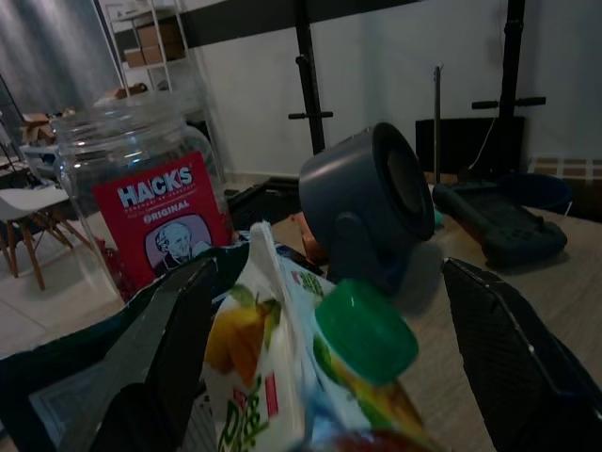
Check whether the distance from the camera to the surface at (x=394, y=194) exceeds 500mm. Return JSON. Answer: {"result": false}
Seen from the camera, which is farther off, the surface at (x=453, y=230) or the surface at (x=477, y=393)? Return JSON. Answer: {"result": "surface at (x=453, y=230)"}
Between the surface at (x=455, y=226) and the surface at (x=133, y=334), how far is it (mm)? Roughly is fine. Return JSON. Answer: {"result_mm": 482}
